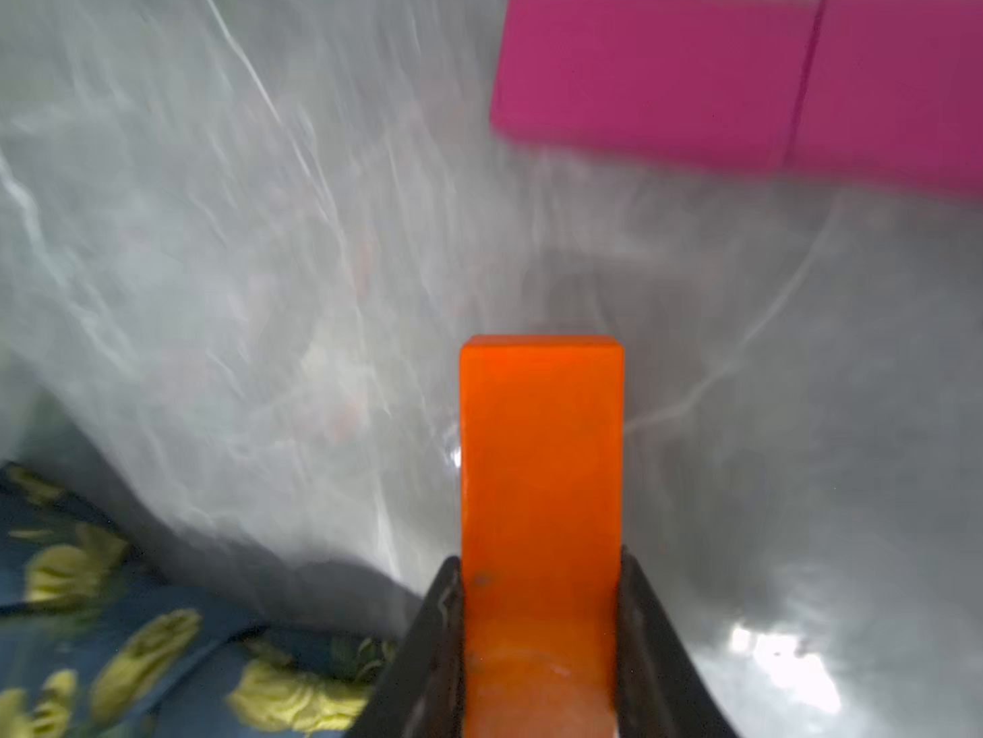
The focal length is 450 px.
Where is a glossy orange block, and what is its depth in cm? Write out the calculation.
Location: (540, 385)
Endpoints: (462, 537), (620, 537)
Apparent size = 620 - 462 = 158 px
Physical size ≈ 2.7 cm
Depth = focal length * physical size / apparent size = 450 * 2.7 / 158 = 7.7 cm
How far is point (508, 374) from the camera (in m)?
0.077
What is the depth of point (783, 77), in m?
0.083
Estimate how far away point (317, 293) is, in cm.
12.7
